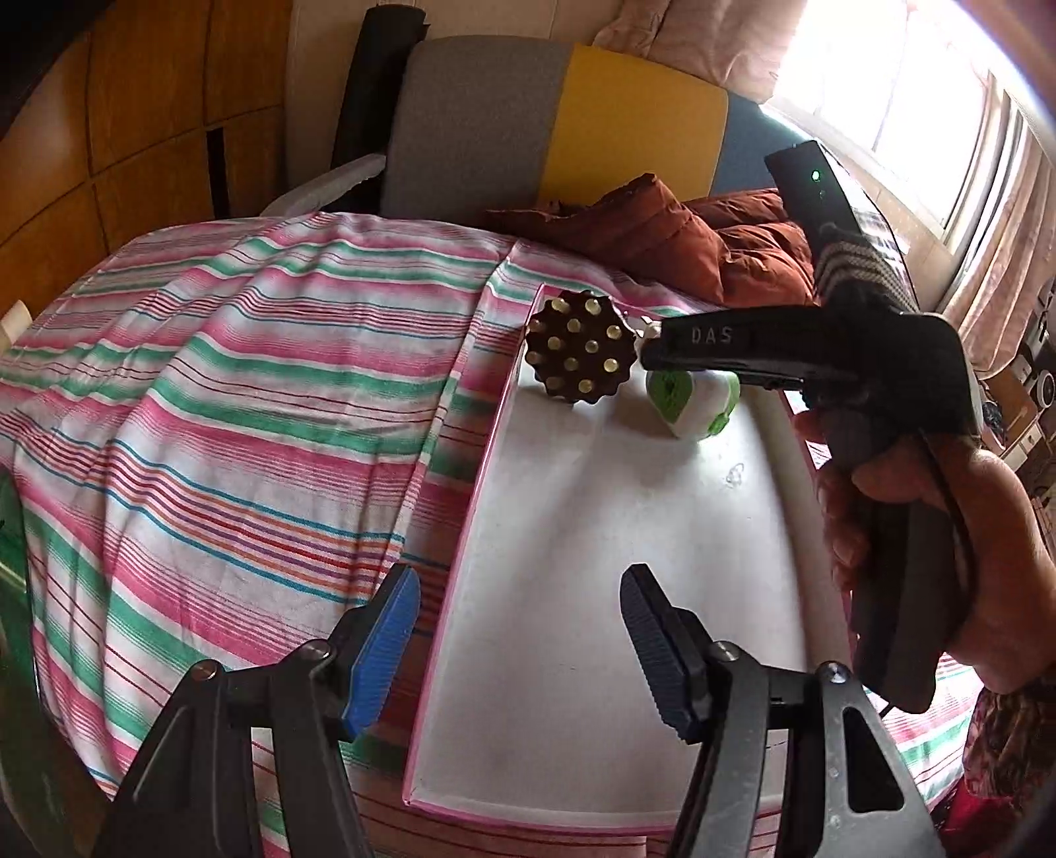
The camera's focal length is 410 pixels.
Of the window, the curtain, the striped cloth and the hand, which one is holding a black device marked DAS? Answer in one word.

Hand

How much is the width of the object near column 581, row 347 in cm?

around 5.9 cm

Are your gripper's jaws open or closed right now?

My gripper's jaws are open.

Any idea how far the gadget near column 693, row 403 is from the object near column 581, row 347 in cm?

around 6.8 cm

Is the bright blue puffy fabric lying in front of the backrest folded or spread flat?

It's rust-red, not blue, and bunched up.

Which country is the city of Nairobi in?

Kenya

